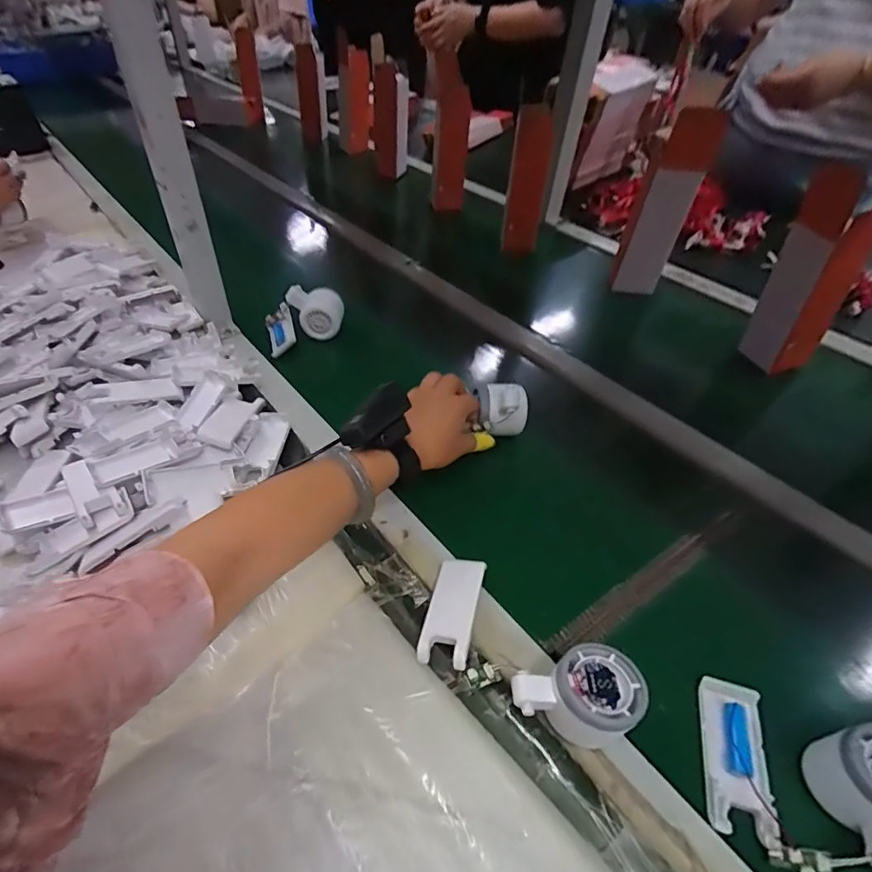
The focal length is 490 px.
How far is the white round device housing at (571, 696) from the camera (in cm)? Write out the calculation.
Endpoints: (511, 696), (649, 696)
Real size ≈ 9.9 cm
Size in the image = 649 - 511 = 138 px
Depth = focal length × real size / size in the image = 490 × 9.9 / 138 = 35.2 cm
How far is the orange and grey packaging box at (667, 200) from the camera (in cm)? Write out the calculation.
Endpoints: (704, 107), (620, 292)
Real size ≈ 29.6 cm
Size in the image = √((704 - 620)² + (292 - 107)²) = 203 px
Depth = focal length × real size / size in the image = 490 × 29.6 / 203 = 71.4 cm
